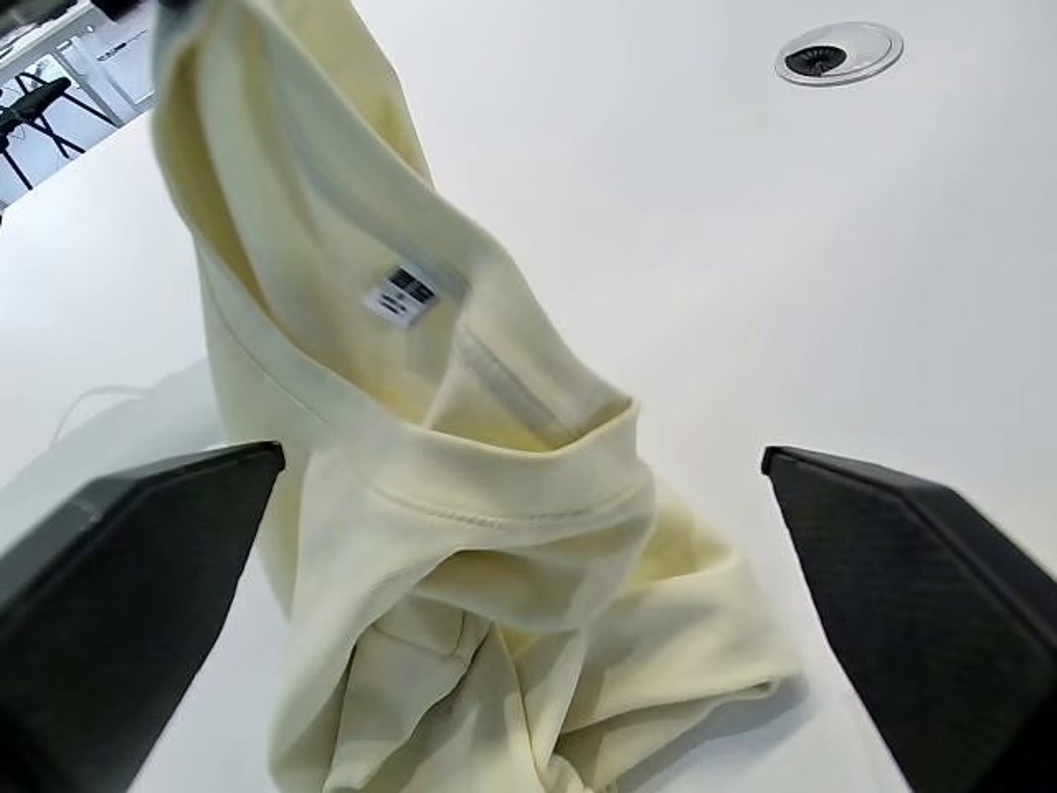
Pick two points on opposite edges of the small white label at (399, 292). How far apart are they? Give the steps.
Real span ~ 1.2 cm
Opposite edges: (386, 280), (424, 314)
Apparent span = sqrt((424 - 386)**2 + (314 - 280)**2) = 51 px
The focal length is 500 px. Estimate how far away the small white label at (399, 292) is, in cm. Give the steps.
Distance from the camera = focal length * real span / apparent span = 500 * 1.2 / 51 = 11.8 cm
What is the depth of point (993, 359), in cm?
15.9
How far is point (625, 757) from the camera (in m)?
0.136
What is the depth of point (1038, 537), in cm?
13.0
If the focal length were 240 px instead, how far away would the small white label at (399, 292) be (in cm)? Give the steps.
Distance from the camera = focal length * real span / apparent span = 240 * 1.2 / 51 = 5.6 cm
